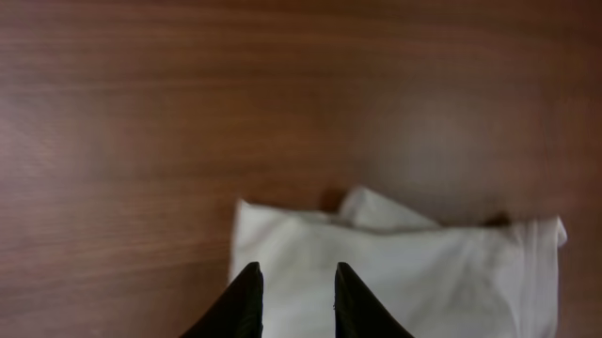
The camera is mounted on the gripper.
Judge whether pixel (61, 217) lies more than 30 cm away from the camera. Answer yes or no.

no

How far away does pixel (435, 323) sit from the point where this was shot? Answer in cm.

23.8 cm

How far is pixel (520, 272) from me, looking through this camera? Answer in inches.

10.3 in

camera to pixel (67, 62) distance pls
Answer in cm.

16.2 cm

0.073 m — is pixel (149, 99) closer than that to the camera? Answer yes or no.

no

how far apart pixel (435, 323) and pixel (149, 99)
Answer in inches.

10.2 in

